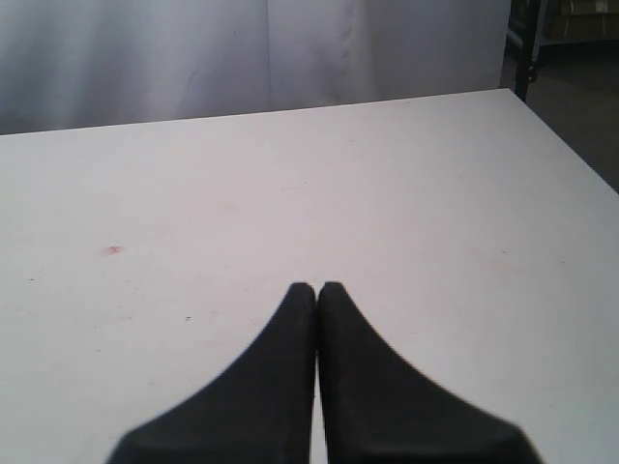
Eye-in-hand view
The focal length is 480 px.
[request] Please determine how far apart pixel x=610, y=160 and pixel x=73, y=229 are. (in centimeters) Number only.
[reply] 208.4
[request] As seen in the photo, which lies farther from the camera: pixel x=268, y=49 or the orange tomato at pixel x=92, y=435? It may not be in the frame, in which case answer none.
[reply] none
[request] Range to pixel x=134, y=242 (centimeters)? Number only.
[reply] 44.2
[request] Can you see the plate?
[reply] no
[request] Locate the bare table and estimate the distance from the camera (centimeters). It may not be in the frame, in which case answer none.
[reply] x=406, y=192, 48.0 centimetres
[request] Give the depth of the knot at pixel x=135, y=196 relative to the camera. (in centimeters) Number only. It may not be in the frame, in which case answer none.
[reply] none
